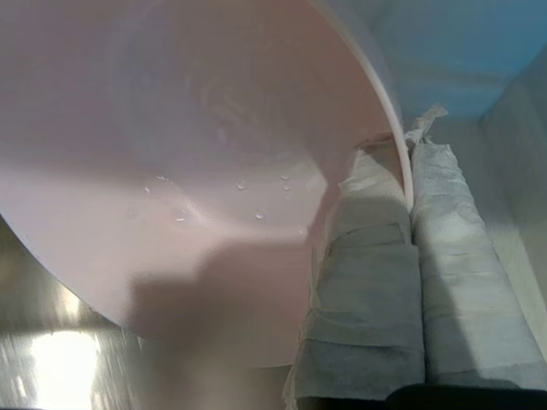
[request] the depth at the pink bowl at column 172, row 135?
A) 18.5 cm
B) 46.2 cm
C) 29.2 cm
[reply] A) 18.5 cm
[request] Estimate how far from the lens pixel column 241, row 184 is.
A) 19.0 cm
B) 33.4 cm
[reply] A) 19.0 cm
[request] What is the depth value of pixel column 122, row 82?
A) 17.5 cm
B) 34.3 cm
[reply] A) 17.5 cm
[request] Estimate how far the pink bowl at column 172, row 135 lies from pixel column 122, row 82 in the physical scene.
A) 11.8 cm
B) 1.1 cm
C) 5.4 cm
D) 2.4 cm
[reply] D) 2.4 cm
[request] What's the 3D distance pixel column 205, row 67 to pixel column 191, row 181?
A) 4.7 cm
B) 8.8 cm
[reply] A) 4.7 cm
